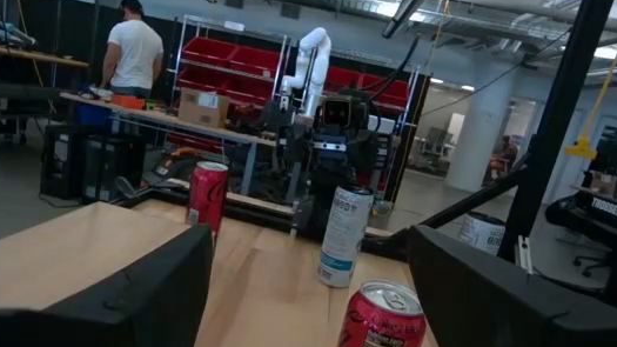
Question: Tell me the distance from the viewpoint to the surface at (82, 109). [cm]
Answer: 312.2

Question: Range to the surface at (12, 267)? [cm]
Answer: 35.2

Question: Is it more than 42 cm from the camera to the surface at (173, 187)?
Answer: Yep.

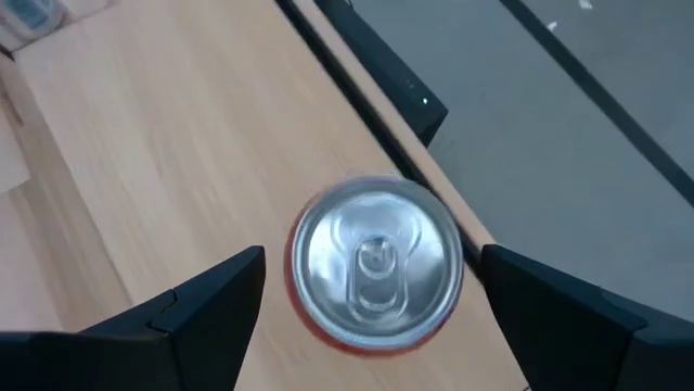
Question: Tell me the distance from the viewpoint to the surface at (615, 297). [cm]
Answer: 7.0

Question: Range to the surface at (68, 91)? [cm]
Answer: 26.6

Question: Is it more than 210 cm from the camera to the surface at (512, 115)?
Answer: Nope.

